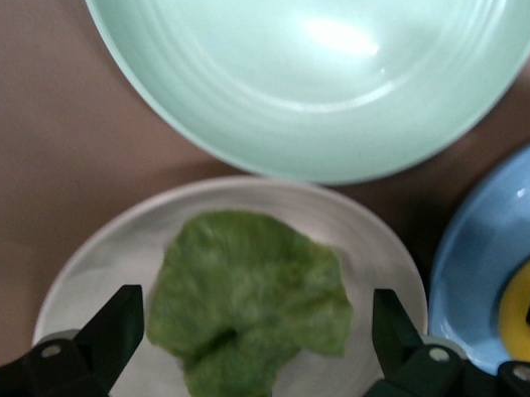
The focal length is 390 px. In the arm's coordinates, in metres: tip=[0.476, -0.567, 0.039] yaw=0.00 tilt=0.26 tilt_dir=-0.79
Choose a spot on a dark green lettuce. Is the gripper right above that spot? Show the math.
Dark green lettuce: at (250, 305)
Spot straight below the gripper: (253, 281)
Gap right in the picture ≈ -0.002 m
Gap up in the picture ≈ -0.011 m
Picture right, in the arm's axes = (cos(yaw), sin(yaw)) = (cos(0.00), sin(0.00)) = (1.000, 0.000)
Picture up, in the arm's axes = (-sin(yaw), cos(yaw)) = (0.000, 1.000)
Move = gap right · picture right + gap up · picture up = -0.002 · (1.000, 0.000) + (-0.011) · (0.000, 1.000) = (-0.002, -0.011) m
Target = tip + move = (0.476, -0.567) + (-0.002, -0.011) = (0.474, -0.578) m
Length of the move = √((-0.002)² + (-0.011)²) = 0.011 m
Lined up (within 0.02 m)? 0.011 < 0.02, so yes
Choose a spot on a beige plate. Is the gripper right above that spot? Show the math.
Beige plate: at (119, 246)
Spot straight below the gripper: (253, 281)
Gap right in the picture ≈ -0.061 m
Gap up in the picture ≈ 0.016 m
Picture right, in the arm's axes = (cos(yaw), sin(yaw)) = (cos(0.00), sin(0.00)) = (1.000, 0.000)
Picture up, in the arm's axes = (-sin(yaw), cos(yaw)) = (0.000, 1.000)
Move = gap right · picture right + gap up · picture up = -0.061 · (1.000, 0.000) + 0.016 · (0.000, 1.000) = (-0.061, 0.016) m
Target = tip + move = (0.476, -0.567) + (-0.061, 0.016) = (0.415, -0.551) m
Length of the move = √((-0.061)² + 0.016²) = 0.063 m
Lined up (within 0.02 m)? 0.063 ≥ 0.02, so no
